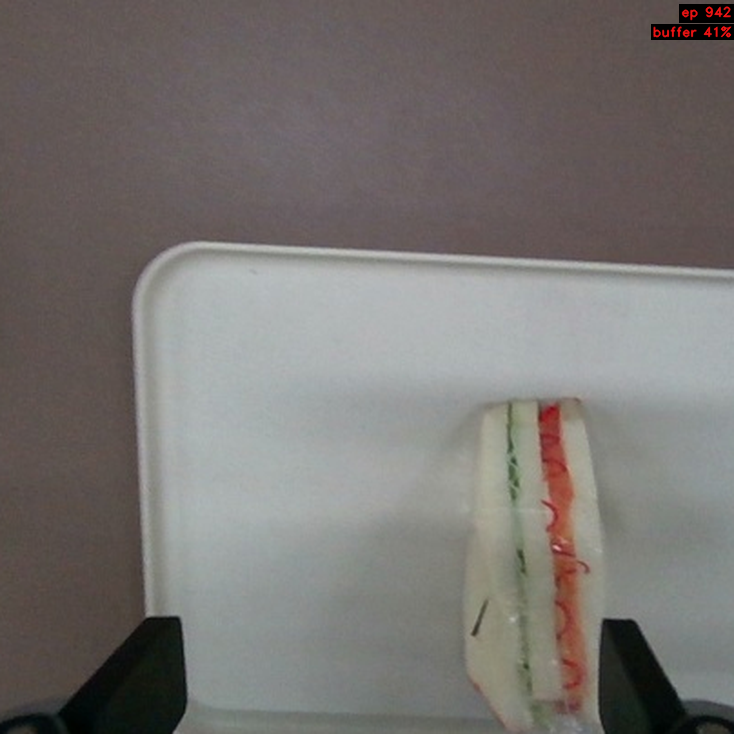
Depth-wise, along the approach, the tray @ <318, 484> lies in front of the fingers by 19 cm.
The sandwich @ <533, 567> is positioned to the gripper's right.
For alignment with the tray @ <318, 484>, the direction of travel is left.
